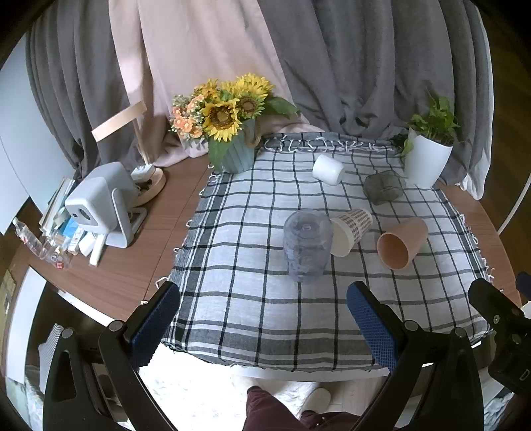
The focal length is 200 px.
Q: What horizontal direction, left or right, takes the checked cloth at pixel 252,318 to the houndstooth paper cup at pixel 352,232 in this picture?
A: Right.
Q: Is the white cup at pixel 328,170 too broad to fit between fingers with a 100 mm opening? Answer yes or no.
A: No.
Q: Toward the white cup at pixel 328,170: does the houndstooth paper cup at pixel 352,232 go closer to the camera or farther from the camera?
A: Farther.
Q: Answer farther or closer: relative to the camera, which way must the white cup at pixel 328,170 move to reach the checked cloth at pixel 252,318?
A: Closer.
